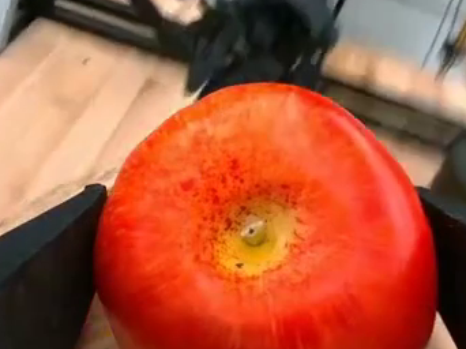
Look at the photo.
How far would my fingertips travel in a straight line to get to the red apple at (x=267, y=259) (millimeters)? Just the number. 31
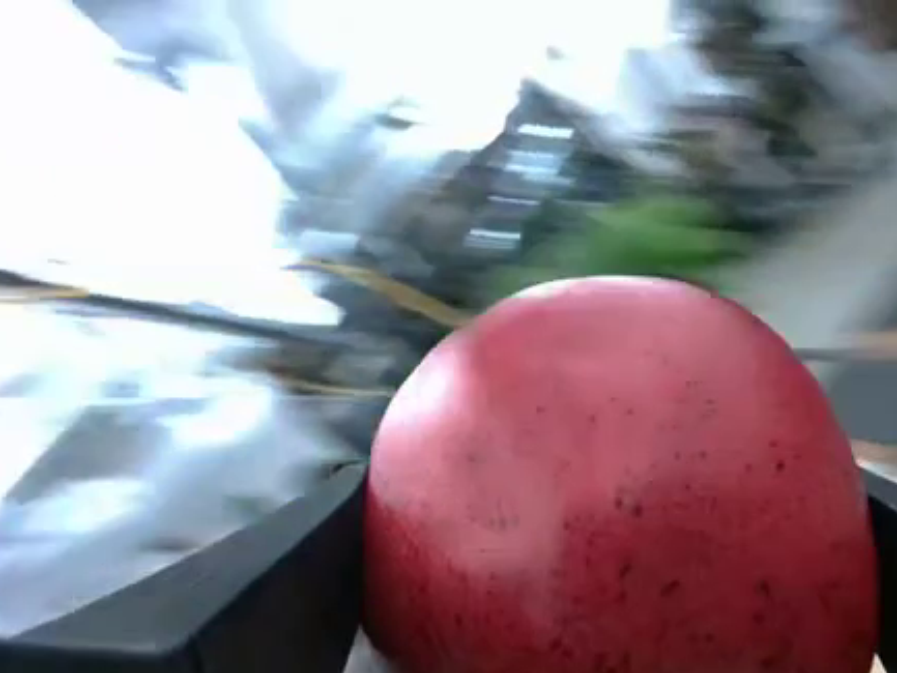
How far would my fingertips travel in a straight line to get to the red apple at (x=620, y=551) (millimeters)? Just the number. 35
